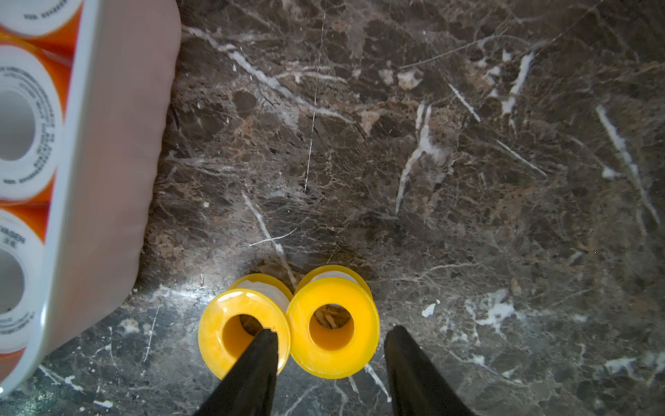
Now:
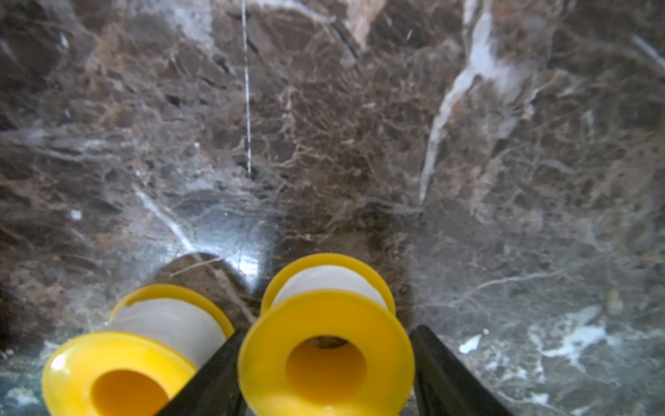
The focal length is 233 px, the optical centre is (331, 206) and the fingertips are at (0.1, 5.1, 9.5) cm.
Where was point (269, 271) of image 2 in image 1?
[307, 248]
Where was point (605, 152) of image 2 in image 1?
[493, 194]
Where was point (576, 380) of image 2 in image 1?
[501, 345]
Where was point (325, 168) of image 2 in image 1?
[345, 190]
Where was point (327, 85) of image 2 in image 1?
[350, 150]
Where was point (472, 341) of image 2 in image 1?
[430, 308]
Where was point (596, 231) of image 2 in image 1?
[496, 239]
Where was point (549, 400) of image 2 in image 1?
[485, 361]
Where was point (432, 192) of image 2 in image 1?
[402, 208]
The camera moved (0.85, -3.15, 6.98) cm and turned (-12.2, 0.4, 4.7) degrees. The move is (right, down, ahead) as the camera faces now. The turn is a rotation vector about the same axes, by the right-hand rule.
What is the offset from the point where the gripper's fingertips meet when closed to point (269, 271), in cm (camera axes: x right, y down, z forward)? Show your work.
Match in image 1: (307, 248)
Lens distortion: small
With the camera's turn undone = (307, 248) rotated by (12.2, -0.4, -4.7) degrees = (307, 200)
Disparity in y = 200 - 271 = -71 px
Pixels from centre = 200 - 206 = -6 px
Depth = (focal length × move down - pixels from centre × move ahead) / disparity = (233 × (-3.15) - (-6) × 6.98) / (-71) = (-733.95 - (-41.88)) / (-71) = -692.07 / (-71) = 9.7 cm
Right of the camera ≈ -2.6 cm
Down from the camera ≈ 2.5 cm
Offset = (right, down, depth) - fingertips = (-2.6, 2.5, 9.7) - (0.1, 5.1, 9.5) = (-2.7, -2.6, 0.2) cm
Between the fingers? no
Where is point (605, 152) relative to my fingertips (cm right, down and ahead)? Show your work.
Match in image 1: (493, 194)
Lens distortion: small
With the camera's turn undone = (493, 194) rotated by (12.2, -0.4, -4.7) degrees = (493, 129)
Disparity in x = 493 - 605 = -112 px
Pixels from centre = 493 - 331 = 162 px
Depth = (focal length × move right - pixels from centre × move ahead) / disparity = (233 × 0.85 - 162 × 6.98) / (-112) = (198.05 - 1130.76) / (-112) = -932.71 / (-112) = 8.3 cm
Right of the camera = (x - centre x) × depth / focal length = (605 - 331) × 8.3 / 233 = 9.8 cm
Down from the camera = (y - centre y) × depth / focal length = (152 - 206) × 8.3 / 233 = -1.9 cm
Offset = (right, down, depth) - fingertips = (9.8, -1.9, 8.3) - (0.1, 5.1, 9.5) = (9.7, -7.0, -1.2) cm
Between the fingers? no
